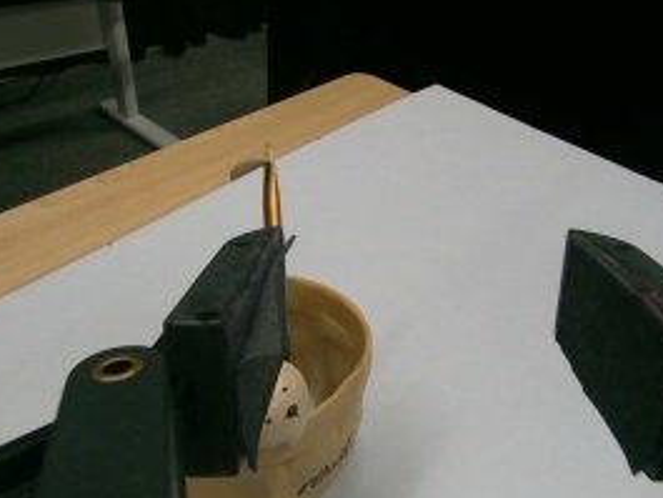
> Find the real distance, not the image one, between the surface at x=311, y=223 and the surface at x=56, y=341. No need to be exact. Reply in plain English.
Close to 174 millimeters.
> What's the camera's distance to the surface at x=163, y=206? No need to be exact. Reply in plain English.
Looks like 423 millimeters.
> I need to know which of the surface at x=546, y=186 and the surface at x=311, y=223 is farther from the camera. Reply in plain English.
Farther: the surface at x=546, y=186
> How far apart, point to point, are the surface at x=206, y=143 and the surface at x=163, y=206? No need to be exact. Reply in plain English.
~96 millimeters
